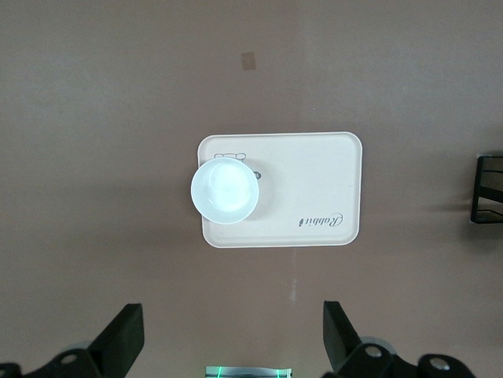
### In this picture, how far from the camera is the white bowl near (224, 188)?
Its depth is about 22.5 inches.

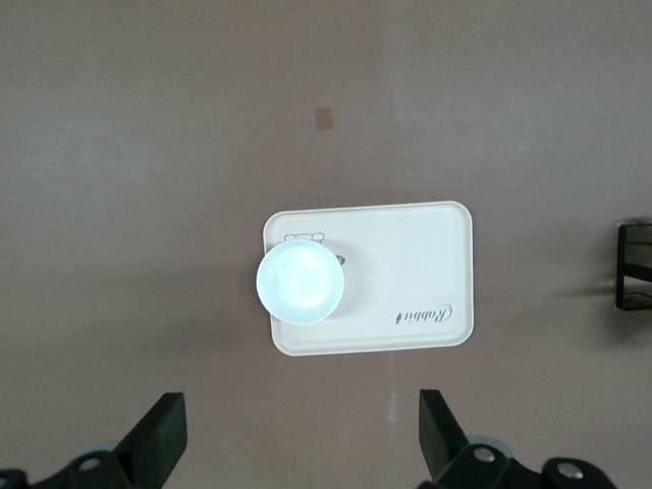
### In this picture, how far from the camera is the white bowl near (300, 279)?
Its depth is about 22.8 inches.

